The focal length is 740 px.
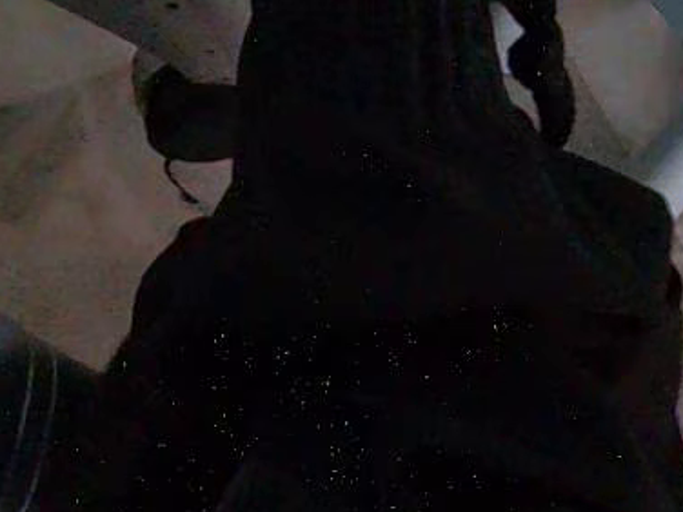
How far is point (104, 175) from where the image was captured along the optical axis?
0.898 meters

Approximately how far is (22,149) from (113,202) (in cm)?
14.2

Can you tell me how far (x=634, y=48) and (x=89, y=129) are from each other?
2.248ft

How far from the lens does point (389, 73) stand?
0.347 ft

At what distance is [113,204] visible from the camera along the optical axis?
0.883 meters

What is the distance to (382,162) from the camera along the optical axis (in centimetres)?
9.4

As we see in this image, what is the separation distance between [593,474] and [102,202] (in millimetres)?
879

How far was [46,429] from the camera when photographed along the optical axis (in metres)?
0.259

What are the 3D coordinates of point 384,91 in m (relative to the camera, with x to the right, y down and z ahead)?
(0.006, -0.023, 0.103)

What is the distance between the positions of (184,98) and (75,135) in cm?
52.1

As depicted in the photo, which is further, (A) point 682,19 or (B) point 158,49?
(A) point 682,19

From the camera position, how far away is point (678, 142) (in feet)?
2.313

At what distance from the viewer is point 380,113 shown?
3.95 inches

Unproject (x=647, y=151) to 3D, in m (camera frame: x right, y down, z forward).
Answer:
(0.309, -0.105, 0.754)

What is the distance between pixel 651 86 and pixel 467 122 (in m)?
0.911

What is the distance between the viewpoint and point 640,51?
0.933 m

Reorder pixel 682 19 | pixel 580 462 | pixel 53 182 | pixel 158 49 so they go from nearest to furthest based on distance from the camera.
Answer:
pixel 580 462 → pixel 158 49 → pixel 682 19 → pixel 53 182

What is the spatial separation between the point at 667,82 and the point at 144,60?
0.696 m

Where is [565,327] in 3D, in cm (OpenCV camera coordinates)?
(2.5, 0.8, 8.1)

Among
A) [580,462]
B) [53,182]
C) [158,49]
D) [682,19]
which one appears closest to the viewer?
[580,462]

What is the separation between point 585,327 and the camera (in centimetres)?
8.2

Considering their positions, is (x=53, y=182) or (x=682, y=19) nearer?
(x=682, y=19)
